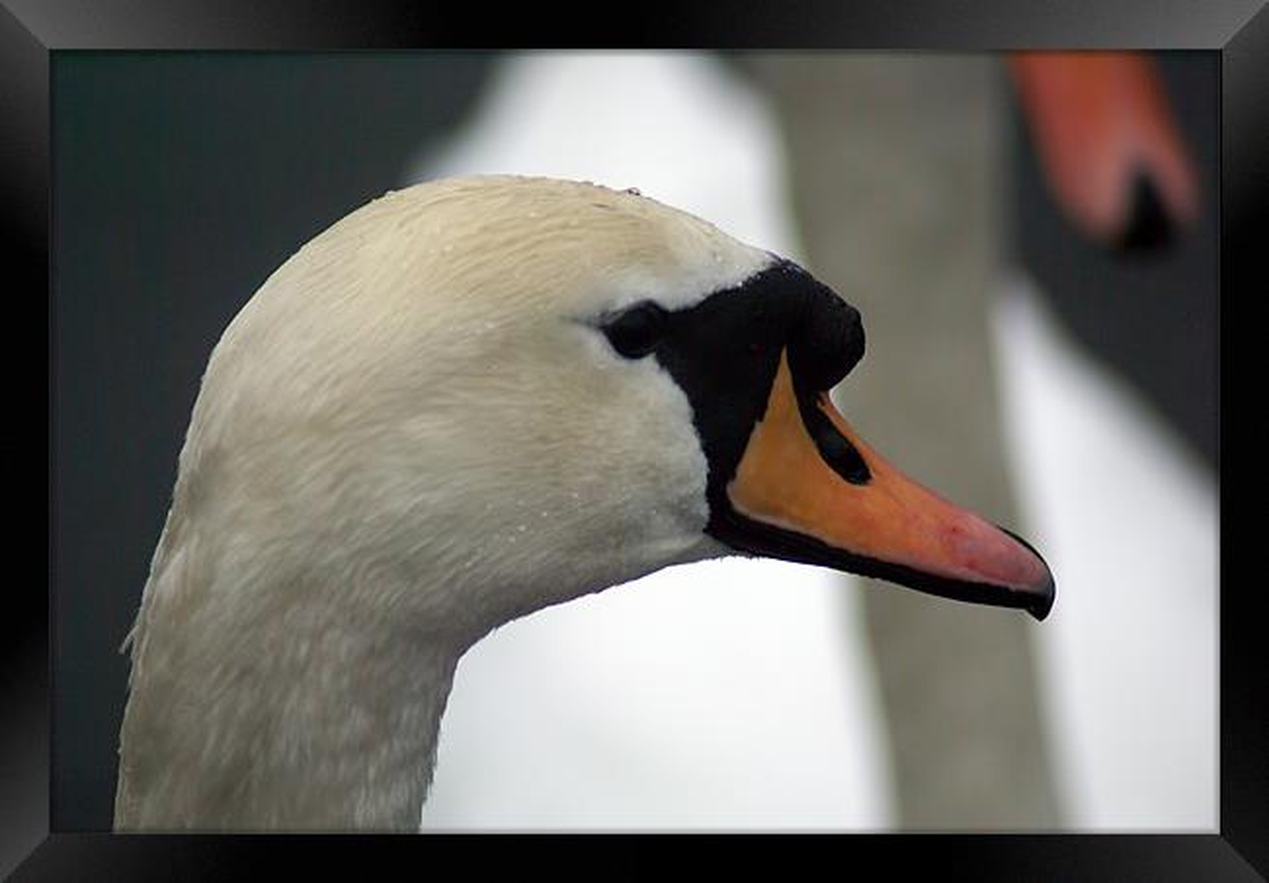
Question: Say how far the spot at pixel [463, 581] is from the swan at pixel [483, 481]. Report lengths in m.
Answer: 0.021 m

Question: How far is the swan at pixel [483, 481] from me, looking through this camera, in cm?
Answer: 68.6 cm

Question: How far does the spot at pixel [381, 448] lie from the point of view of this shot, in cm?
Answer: 67.8 cm

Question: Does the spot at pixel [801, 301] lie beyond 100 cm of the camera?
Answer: No

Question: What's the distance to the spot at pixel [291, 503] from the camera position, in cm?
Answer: 67.8 cm

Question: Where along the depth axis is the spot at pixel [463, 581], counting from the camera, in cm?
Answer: 68.9 cm

